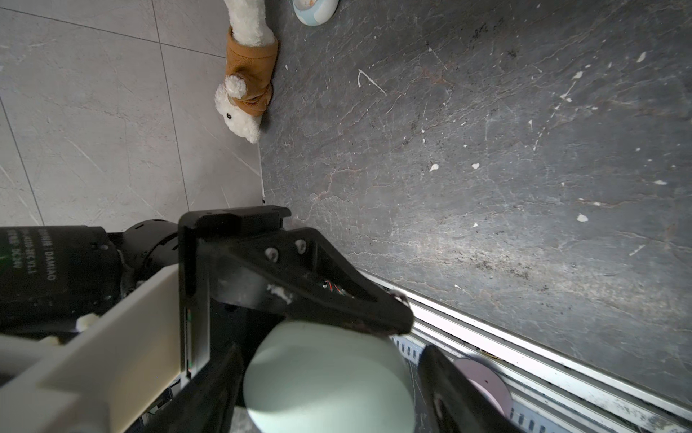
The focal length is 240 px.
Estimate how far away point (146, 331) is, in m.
0.096
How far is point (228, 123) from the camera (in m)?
0.582
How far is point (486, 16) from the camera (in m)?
0.269
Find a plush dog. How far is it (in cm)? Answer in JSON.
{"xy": [243, 92], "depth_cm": 47.6}
